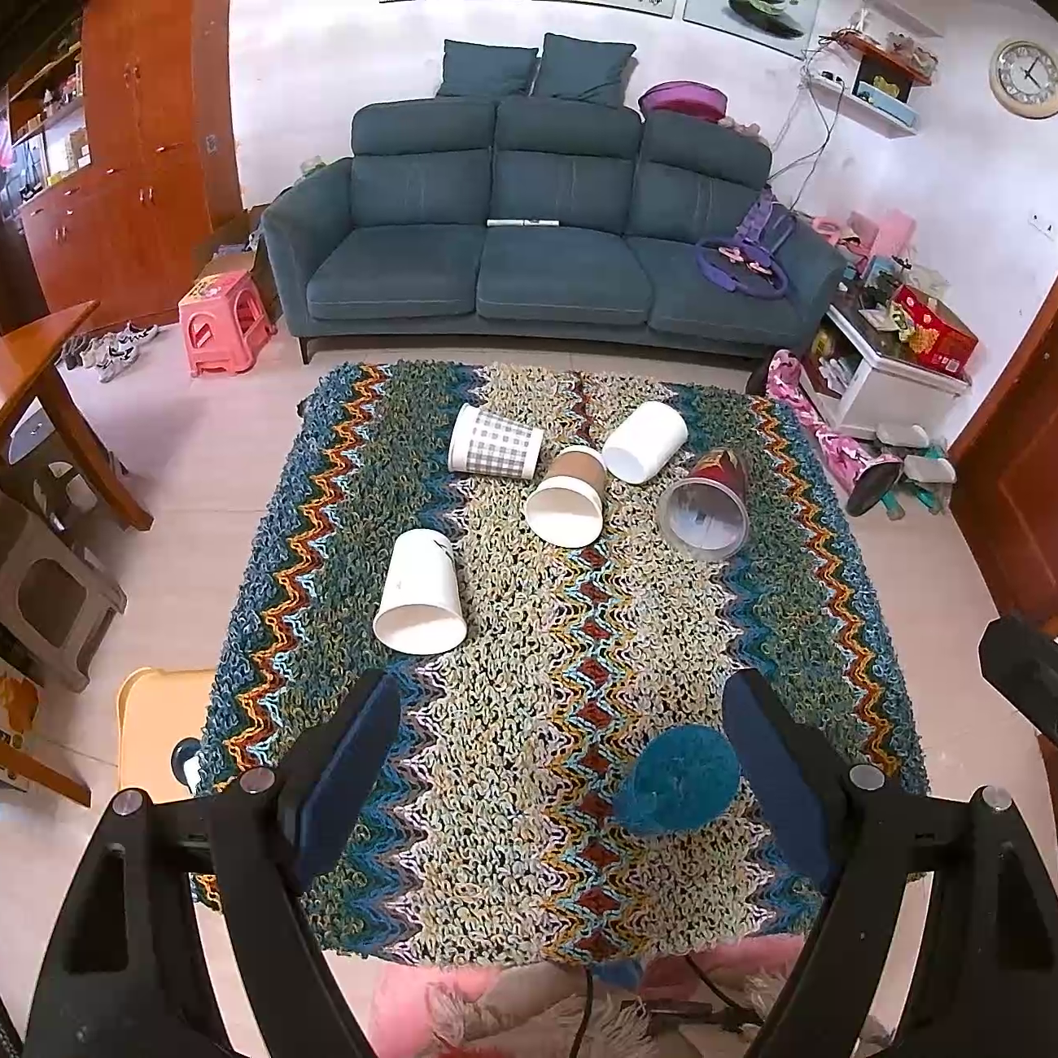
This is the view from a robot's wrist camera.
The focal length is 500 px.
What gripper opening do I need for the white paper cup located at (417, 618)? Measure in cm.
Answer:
Close to 5.7 cm.
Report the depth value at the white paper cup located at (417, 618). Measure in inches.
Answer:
It's 14.4 in away.
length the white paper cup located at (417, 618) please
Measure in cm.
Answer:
My estimate is 9.7 cm.
